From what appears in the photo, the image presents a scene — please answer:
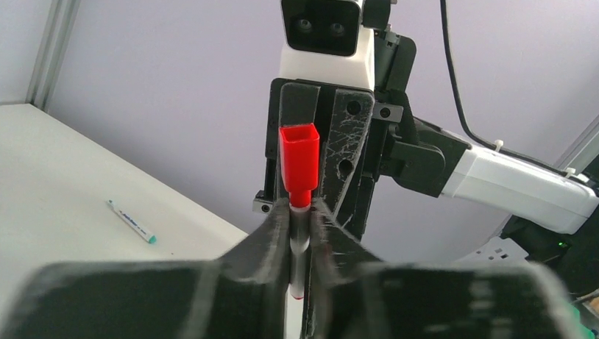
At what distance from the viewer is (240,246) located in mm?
91

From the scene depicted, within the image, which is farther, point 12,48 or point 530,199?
point 12,48

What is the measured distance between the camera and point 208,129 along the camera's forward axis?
692 mm

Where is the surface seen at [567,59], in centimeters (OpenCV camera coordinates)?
(49.1, -20.2, 56.6)

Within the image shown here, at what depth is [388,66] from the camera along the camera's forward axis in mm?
247

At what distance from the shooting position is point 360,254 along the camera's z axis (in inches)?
3.32

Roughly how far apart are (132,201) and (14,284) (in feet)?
0.754

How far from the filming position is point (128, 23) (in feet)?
2.134

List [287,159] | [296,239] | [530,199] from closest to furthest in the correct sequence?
[287,159] < [296,239] < [530,199]

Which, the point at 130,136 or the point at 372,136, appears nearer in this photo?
the point at 372,136

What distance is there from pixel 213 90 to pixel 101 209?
311mm

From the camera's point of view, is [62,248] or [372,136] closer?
[372,136]

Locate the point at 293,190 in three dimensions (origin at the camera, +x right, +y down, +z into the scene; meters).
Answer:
(-0.002, 0.008, 0.121)

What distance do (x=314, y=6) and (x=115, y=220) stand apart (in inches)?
19.59

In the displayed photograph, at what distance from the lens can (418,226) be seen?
69.5 cm

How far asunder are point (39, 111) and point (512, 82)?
3.134 ft

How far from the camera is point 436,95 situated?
61.2 centimetres

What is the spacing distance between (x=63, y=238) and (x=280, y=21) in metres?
0.512

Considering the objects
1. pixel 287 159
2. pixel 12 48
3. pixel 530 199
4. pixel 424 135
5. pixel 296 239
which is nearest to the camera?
pixel 287 159

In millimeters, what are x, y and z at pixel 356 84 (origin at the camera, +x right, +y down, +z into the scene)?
(33, -48, 180)

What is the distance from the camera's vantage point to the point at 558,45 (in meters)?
0.562

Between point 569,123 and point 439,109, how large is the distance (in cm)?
24.6

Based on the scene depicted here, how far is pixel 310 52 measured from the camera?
0.589ft
